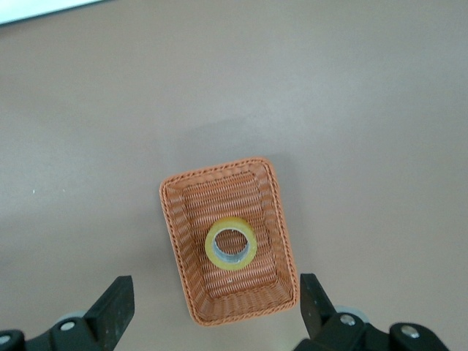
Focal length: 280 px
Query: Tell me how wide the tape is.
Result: 4.5 inches.
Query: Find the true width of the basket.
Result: 9.6 inches.
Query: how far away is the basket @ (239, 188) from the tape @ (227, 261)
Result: 6.5 inches.
